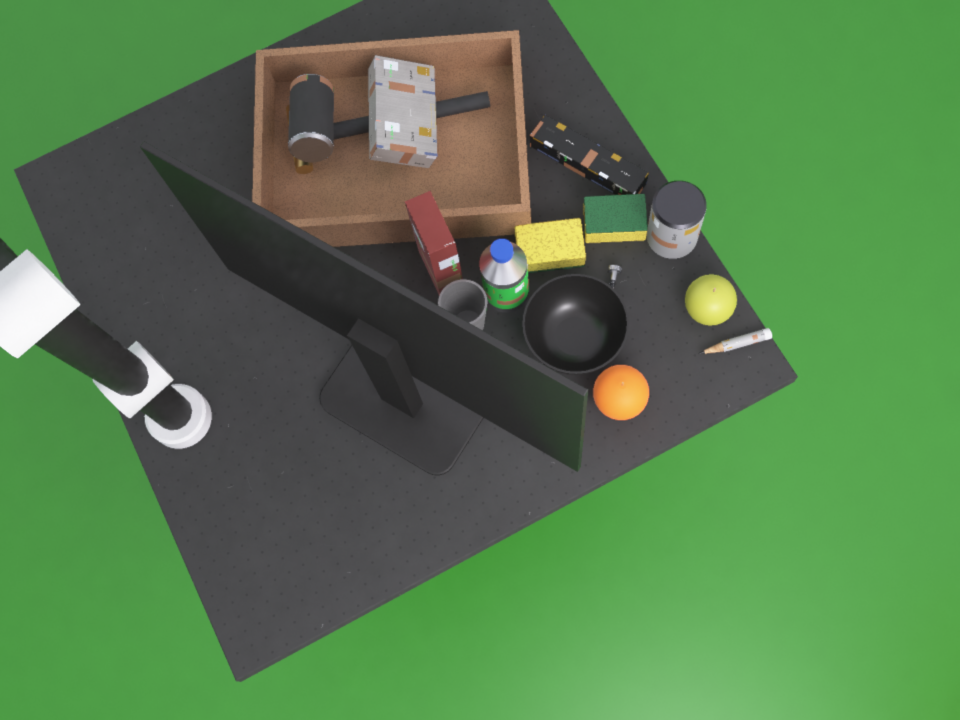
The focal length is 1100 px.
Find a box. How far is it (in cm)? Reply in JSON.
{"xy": [402, 112], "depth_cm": 164.6}
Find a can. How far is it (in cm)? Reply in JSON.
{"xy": [676, 219], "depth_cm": 150.8}
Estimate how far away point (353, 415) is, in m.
1.555
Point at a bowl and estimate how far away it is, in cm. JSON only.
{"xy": [575, 324], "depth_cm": 158.3}
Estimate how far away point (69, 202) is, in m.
1.703
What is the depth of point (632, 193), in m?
1.608
